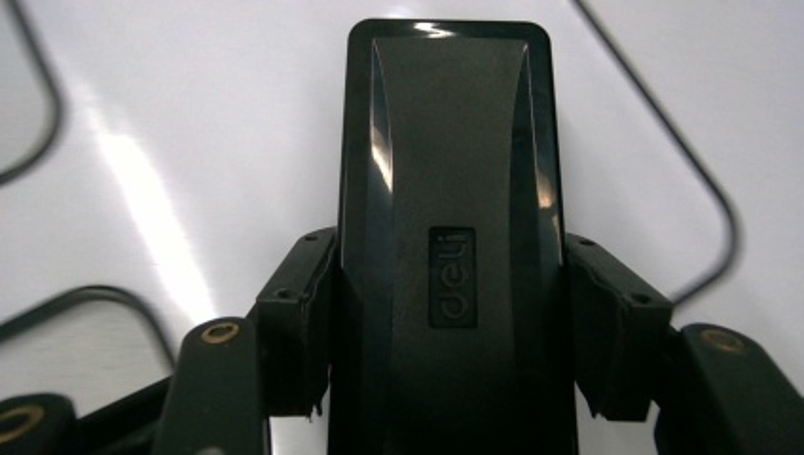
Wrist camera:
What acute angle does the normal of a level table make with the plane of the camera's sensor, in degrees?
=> 77
